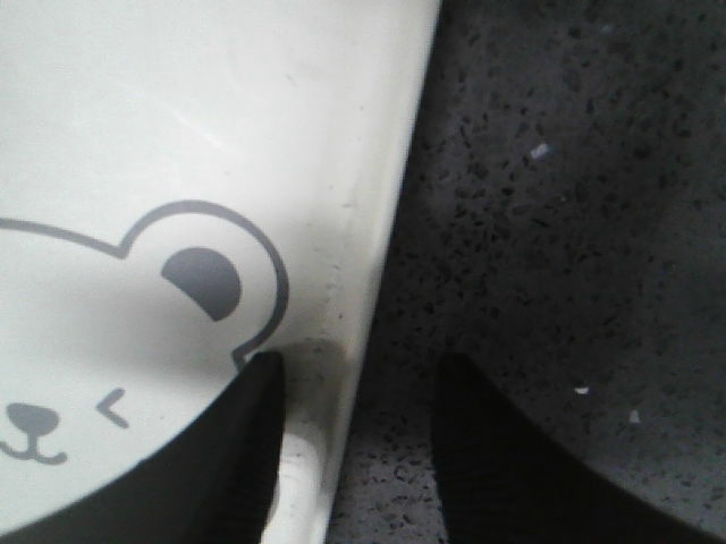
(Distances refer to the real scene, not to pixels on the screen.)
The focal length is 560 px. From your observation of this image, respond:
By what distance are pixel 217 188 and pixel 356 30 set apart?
39mm

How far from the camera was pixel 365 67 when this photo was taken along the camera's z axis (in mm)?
102

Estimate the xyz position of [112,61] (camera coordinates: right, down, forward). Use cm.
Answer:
(-4.5, -3.5, 10.3)

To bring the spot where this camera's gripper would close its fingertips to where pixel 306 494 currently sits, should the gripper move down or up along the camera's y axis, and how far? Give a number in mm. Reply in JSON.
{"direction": "down", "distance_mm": 24}

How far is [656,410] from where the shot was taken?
124 millimetres

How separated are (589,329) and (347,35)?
7.6 centimetres

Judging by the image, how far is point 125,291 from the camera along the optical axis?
0.117 m

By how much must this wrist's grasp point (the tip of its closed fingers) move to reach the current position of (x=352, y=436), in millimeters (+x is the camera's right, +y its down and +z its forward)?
(-3, 12, 9)

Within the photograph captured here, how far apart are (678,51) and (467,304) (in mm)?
60

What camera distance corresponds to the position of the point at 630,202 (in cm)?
11.0

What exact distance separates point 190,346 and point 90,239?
2.9 centimetres

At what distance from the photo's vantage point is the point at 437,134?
10.8 centimetres

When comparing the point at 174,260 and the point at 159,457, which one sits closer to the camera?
the point at 159,457

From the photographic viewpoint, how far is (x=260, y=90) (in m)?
0.104

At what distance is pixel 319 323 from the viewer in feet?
0.385

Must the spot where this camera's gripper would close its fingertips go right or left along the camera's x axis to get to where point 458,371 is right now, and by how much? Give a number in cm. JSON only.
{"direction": "right", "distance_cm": 1.8}

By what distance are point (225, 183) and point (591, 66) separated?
71 mm

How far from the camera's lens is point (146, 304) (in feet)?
0.386

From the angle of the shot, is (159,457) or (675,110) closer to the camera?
(159,457)

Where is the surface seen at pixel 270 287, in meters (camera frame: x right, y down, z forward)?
(-0.019, 0.007, 0.116)

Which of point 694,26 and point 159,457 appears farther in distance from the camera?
point 694,26

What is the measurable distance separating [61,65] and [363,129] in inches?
2.19

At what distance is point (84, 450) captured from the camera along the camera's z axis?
12.9cm

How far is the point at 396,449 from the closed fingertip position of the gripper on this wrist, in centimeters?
1.9

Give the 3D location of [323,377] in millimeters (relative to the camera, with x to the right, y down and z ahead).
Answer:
(-8, 27, 121)
